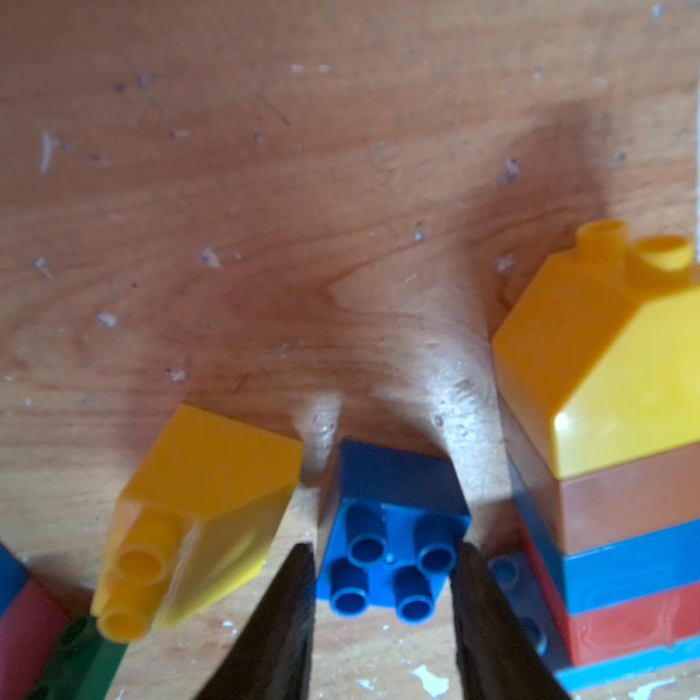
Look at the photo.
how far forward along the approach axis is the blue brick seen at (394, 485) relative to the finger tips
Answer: Estimated 0.5 centimetres.
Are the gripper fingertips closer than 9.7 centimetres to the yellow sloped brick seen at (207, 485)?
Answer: Yes
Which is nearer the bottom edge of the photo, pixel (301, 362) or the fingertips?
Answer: The fingertips are closer to the bottom edge than pixel (301, 362).
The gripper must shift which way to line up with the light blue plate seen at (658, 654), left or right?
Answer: The light blue plate seen at (658, 654)? right.
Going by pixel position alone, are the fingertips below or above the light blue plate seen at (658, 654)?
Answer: In the picture, the fingertips are above the light blue plate seen at (658, 654).
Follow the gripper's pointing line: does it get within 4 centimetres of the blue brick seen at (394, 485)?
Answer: Yes
